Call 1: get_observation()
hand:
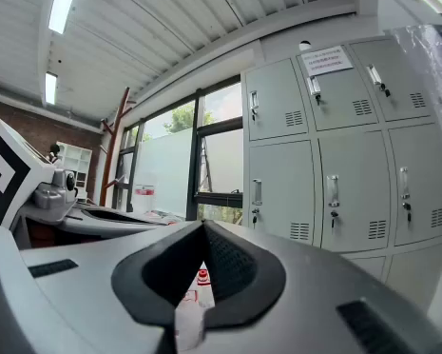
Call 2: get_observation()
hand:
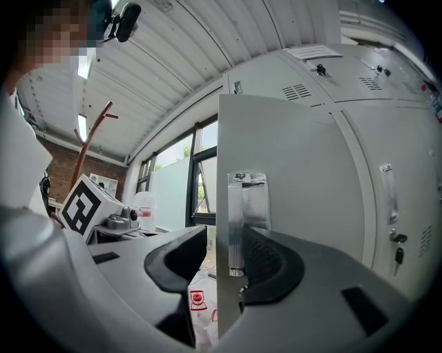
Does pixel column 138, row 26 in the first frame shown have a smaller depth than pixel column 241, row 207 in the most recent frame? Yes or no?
No
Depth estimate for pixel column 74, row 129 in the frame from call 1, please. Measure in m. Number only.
2.6
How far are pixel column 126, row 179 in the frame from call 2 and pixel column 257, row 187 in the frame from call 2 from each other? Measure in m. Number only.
4.2
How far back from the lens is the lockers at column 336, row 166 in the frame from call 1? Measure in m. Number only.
0.5
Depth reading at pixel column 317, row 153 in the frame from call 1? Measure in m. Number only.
0.5
